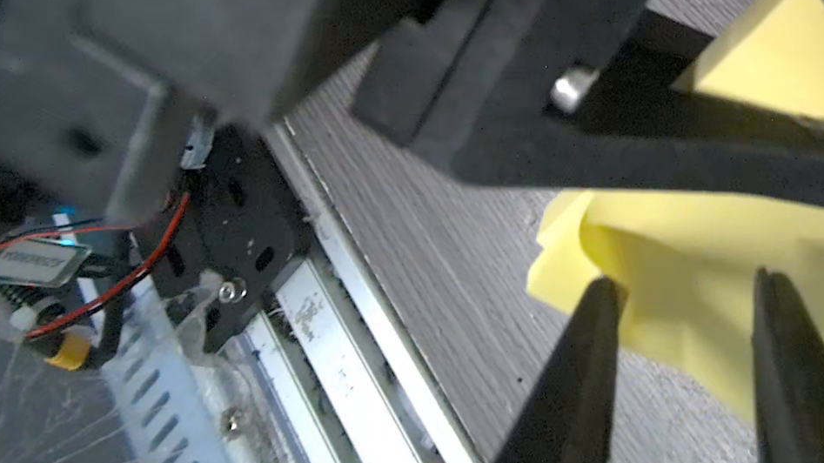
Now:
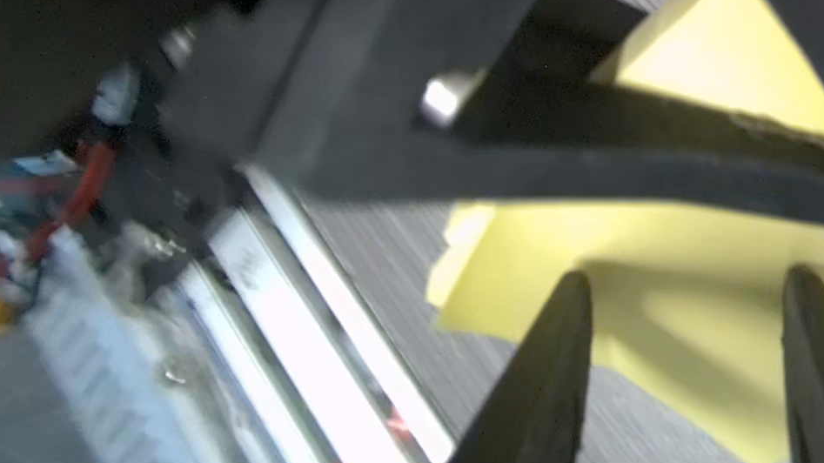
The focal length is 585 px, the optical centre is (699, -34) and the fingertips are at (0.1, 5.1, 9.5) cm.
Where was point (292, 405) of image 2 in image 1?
[345, 458]
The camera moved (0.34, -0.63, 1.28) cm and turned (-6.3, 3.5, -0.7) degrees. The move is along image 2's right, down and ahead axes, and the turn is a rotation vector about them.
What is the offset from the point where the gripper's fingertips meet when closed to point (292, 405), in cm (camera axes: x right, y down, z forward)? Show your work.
Same point in image 1: (345, 458)
Lens distortion: small
Without the rotation = (345, 458) rotated by (6.3, -3.5, 0.7) degrees = (320, 369)
Parallax in y = 369 - 405 = -36 px
Pixels from centre = 369 - (-34) = 403 px
Depth = (focal length * move down - pixels from centre * move ahead) / parallax = (585 * (-0.63) - 403 * 1.28) / (-36) = (-368.55 - 515.84) / (-36) = -884.39 / (-36) = 24.6 cm
Right of the camera: about -17.1 cm
Down from the camera: about 17.2 cm
Offset = (right, down, depth) - fingertips = (-17.1, 17.2, 24.6) - (0.1, 5.1, 9.5) = (-17.2, 12.1, 15.1) cm
Between the fingers? no
